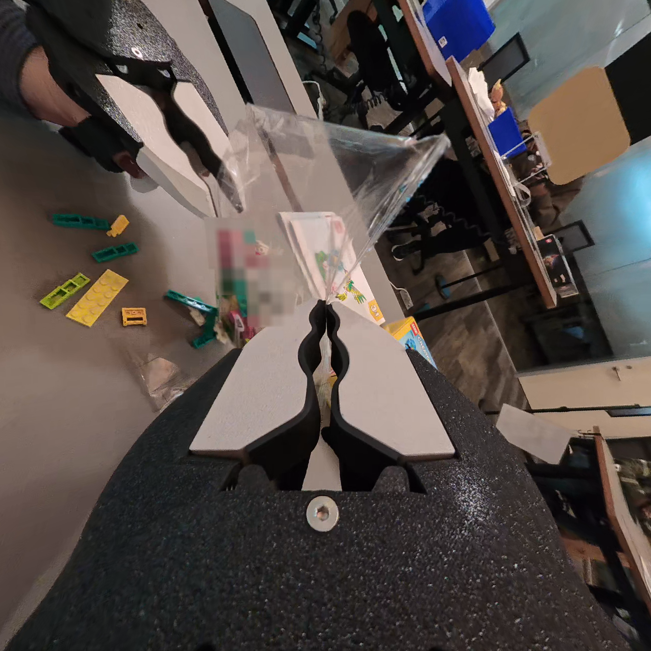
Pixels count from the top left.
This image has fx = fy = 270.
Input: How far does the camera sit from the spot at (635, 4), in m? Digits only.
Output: 2.140
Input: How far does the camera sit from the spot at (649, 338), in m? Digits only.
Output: 2.701
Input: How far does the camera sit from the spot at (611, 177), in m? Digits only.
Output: 2.489
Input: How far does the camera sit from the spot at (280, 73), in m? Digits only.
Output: 0.477
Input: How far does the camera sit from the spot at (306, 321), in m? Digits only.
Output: 0.108
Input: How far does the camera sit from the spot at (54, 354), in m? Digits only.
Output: 0.192
